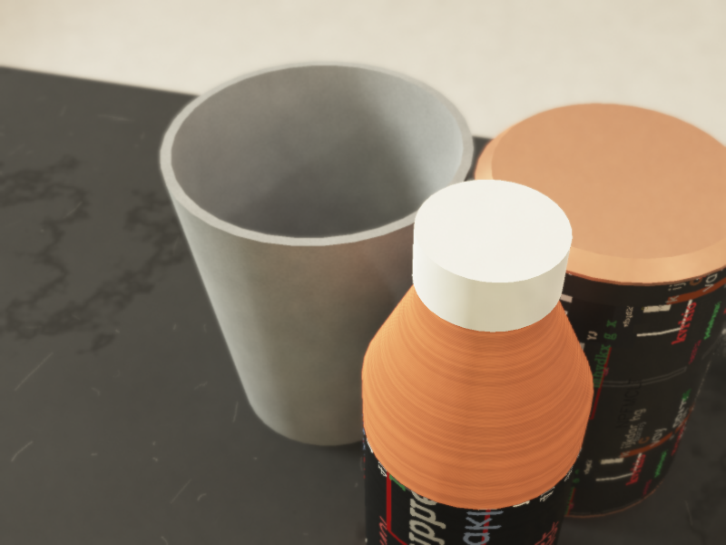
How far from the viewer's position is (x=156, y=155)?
1.420 ft

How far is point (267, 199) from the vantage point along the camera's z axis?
0.315 metres

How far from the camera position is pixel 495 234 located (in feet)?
0.571

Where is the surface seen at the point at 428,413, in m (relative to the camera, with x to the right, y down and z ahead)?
(0.013, 0.029, 0.186)

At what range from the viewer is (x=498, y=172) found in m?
0.240

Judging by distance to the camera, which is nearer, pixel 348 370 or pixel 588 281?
pixel 588 281

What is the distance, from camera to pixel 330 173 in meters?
0.316

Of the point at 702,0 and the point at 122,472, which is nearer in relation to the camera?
the point at 122,472

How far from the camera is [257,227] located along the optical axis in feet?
1.042

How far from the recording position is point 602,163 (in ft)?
0.794

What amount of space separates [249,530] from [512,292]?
0.517 feet

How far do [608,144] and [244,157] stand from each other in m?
0.118

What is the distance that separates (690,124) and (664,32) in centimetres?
184.5

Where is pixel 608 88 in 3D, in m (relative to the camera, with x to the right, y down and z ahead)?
(0.481, -0.360, 1.796)

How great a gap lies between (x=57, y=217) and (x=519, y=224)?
0.914 ft

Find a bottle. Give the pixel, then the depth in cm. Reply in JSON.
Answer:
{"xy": [476, 378], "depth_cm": 18.0}

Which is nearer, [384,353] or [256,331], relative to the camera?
[384,353]

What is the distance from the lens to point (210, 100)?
11.09 inches
